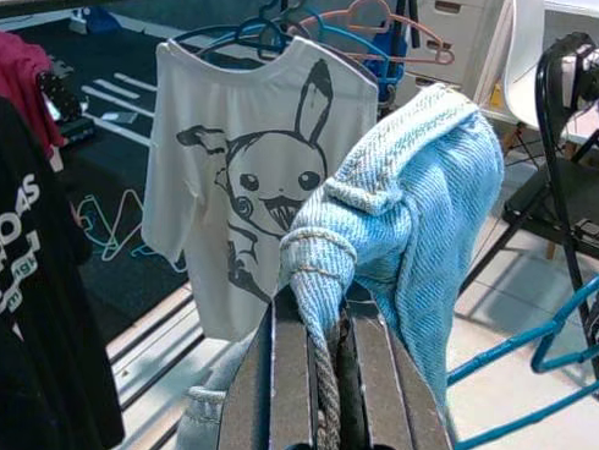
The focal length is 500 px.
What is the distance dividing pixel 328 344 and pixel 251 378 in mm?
16

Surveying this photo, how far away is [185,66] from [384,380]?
2.292 ft

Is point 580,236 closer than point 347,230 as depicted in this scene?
No

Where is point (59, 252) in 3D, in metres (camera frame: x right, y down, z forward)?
(-0.286, 0.032, 0.579)

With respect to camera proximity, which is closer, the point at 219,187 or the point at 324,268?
the point at 324,268

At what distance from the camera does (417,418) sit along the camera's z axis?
0.232 feet

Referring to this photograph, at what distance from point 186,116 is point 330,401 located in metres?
0.715

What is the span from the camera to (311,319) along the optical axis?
0.083 m

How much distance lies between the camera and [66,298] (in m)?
0.596

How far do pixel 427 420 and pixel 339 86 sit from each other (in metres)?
0.660

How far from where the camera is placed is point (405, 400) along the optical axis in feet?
0.239

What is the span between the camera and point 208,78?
0.709 meters

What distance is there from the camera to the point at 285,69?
687 mm

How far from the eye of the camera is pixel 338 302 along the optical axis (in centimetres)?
8.9

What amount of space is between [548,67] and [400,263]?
3.903 feet

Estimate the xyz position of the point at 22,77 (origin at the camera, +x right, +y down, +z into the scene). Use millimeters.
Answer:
(-824, -439, 1442)

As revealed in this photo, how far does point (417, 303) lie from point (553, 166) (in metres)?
1.140

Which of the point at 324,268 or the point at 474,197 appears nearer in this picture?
the point at 324,268

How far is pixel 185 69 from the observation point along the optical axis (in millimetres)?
705

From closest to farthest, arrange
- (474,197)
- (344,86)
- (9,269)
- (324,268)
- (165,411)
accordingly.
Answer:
(324,268) → (474,197) → (9,269) → (344,86) → (165,411)

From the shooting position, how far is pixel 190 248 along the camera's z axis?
88.0 cm

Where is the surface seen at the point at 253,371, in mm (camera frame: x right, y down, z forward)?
(-7, 22, 75)

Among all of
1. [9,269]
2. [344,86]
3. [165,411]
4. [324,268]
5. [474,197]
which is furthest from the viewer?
[165,411]
